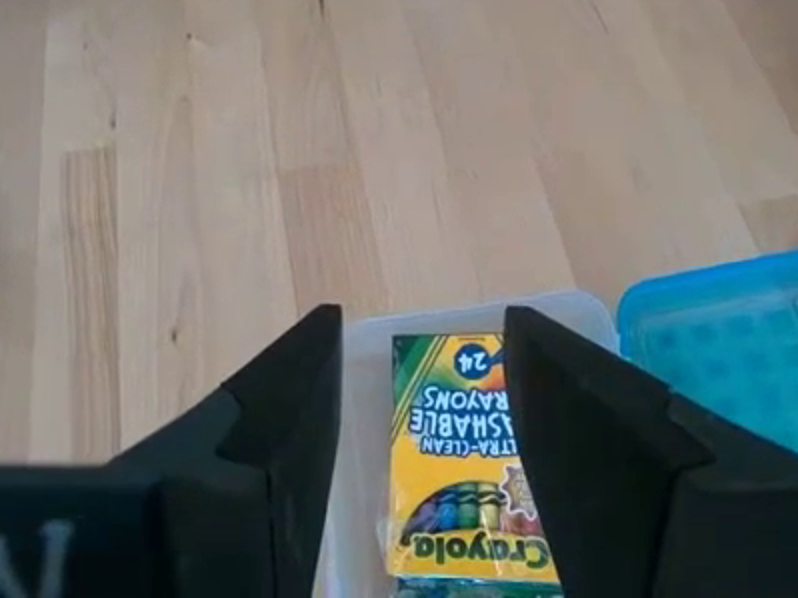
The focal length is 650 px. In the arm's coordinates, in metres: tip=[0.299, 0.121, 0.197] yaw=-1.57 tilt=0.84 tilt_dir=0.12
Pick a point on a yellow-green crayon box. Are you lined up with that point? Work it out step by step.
Yellow-green crayon box: at (469, 459)
Spot straight below the gripper: (439, 477)
Error right in the picture ≈ 0.012 m
Error up in the picture ≈ 0.007 m
Picture right, in the arm's axes = (cos(yaw), sin(yaw)) = (cos(-1.57), sin(-1.57)) = (0.001, -1.000)
Picture up, in the arm's axes = (-sin(yaw), cos(yaw)) = (1.000, 0.001)
Move = error right × picture right + error up × picture up = 0.012 × (0.001, -1.000) + 0.007 × (1.000, 0.001) = (0.007, -0.012) m
New position = tip + move = (0.299, 0.121) + (0.007, -0.012) = (0.306, 0.109) m
Length of the move = √(0.007² + (-0.012)²) = 0.014 m
Lined up (within 0.02 m)? 0.014 < 0.02, so yes
